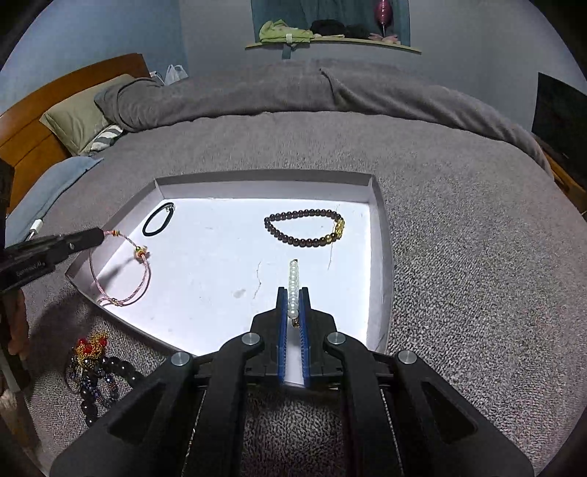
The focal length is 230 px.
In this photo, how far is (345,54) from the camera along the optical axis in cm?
148.8

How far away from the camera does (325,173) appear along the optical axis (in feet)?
0.717

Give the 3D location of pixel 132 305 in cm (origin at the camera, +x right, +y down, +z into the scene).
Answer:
(-14.7, 6.1, 16.5)

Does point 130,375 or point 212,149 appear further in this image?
point 212,149

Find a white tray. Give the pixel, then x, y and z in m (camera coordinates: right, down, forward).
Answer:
(382,235), at (0.069, -0.004, 0.161)

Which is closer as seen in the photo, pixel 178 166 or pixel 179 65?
pixel 178 166

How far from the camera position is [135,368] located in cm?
12.1

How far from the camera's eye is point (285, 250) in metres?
0.193

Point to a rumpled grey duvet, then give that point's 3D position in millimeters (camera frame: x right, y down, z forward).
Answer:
[294, 95], at (8, -405, 541)

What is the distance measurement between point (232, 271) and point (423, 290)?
0.155m

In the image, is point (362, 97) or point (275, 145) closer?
point (275, 145)

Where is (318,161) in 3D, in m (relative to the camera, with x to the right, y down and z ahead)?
(0.040, -0.114, 0.313)

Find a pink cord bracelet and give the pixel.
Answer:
(121,272)

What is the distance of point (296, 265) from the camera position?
0.155 meters

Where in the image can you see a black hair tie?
(158,219)

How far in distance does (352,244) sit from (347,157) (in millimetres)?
183

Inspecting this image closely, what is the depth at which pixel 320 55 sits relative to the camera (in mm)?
1533

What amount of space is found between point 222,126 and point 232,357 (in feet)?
1.956

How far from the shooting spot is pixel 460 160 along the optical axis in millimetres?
302

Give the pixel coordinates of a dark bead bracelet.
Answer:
(305, 228)

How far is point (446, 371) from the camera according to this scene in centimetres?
9.9

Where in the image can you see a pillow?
[73, 117]

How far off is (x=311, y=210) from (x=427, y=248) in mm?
117
